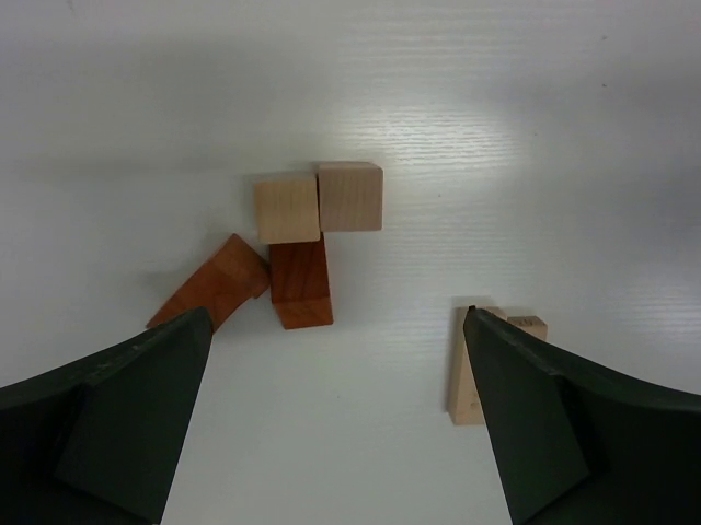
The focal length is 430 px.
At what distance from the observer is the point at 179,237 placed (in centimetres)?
23.0

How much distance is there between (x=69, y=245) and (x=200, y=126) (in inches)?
3.79

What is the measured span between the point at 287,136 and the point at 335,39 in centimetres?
5.2

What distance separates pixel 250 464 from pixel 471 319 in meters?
0.207

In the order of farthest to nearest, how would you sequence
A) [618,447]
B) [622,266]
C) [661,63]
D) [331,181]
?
[622,266] → [661,63] → [331,181] → [618,447]

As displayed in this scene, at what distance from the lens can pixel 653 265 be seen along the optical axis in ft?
0.841

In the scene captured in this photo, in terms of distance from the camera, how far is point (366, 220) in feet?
0.678

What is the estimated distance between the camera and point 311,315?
233mm

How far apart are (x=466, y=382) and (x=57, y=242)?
0.241 metres

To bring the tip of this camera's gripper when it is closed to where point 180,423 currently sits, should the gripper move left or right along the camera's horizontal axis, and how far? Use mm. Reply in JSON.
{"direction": "left", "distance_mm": 43}

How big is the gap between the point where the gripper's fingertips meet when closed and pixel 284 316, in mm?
87

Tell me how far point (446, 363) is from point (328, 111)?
16.4 centimetres

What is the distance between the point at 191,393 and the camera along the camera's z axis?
0.427ft

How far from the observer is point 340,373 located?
0.861ft

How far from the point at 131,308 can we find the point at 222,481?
0.130m

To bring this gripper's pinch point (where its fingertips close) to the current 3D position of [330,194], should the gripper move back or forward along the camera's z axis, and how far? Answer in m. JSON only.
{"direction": "forward", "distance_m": 0.053}

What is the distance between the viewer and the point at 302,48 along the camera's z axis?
20.7cm

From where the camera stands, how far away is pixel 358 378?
0.265 m

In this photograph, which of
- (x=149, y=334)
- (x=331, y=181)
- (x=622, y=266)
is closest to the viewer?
(x=149, y=334)

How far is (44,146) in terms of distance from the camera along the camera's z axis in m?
0.211

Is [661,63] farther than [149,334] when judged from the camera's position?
Yes

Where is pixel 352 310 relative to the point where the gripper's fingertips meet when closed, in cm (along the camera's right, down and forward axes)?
(0.5, 0.9, 10.1)

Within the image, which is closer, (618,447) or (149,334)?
(618,447)

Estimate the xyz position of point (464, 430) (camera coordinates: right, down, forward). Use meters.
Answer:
(0.073, 0.110, 0.282)

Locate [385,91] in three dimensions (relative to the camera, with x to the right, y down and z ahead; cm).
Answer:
(1.5, -8.7, 21.6)

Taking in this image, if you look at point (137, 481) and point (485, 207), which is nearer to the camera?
point (137, 481)

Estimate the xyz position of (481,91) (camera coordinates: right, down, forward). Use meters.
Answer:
(0.065, -0.088, 0.219)
